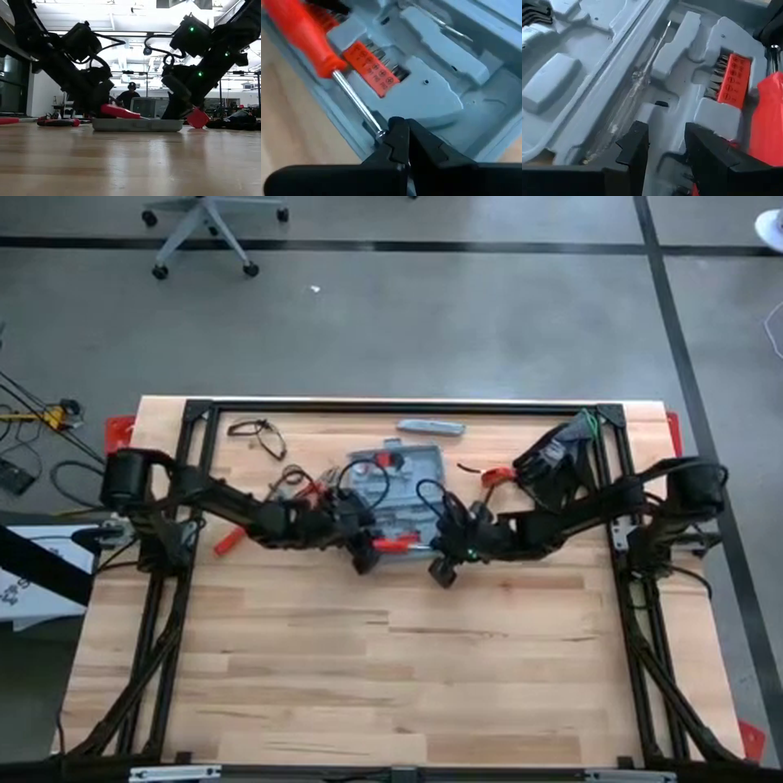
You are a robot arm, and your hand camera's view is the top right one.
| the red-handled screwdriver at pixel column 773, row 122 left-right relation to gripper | Right |
